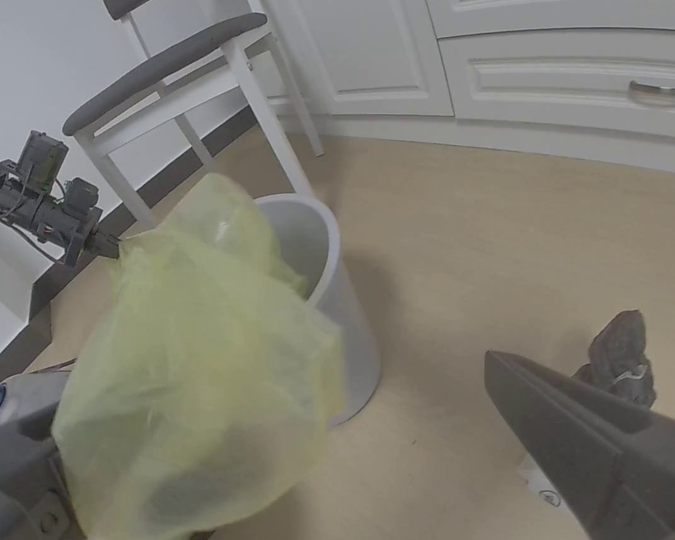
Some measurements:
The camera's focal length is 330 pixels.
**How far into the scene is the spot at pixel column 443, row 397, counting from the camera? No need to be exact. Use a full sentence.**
Measured from the camera, the spot at pixel column 443, row 397 is 40 cm away.

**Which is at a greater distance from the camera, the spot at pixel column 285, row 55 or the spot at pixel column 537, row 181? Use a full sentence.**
In this photo, of the spot at pixel column 285, row 55 and the spot at pixel column 537, row 181, the more distant one is the spot at pixel column 285, row 55.

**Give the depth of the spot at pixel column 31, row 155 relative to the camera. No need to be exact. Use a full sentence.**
As far as I can tell, the spot at pixel column 31, row 155 is 28 cm from the camera.

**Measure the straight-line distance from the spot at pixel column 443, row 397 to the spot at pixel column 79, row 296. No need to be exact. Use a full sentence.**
distance from the spot at pixel column 443, row 397 to the spot at pixel column 79, row 296 is roughly 110 cm

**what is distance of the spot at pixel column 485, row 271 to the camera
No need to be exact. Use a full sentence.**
The camera sees the spot at pixel column 485, row 271 at a depth of 49 cm.

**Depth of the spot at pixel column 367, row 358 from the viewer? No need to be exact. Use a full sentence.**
Measured from the camera, the spot at pixel column 367, row 358 is 39 cm away.

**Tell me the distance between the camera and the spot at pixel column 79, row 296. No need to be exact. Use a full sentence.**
The z-distance from the camera to the spot at pixel column 79, row 296 is 91 cm.

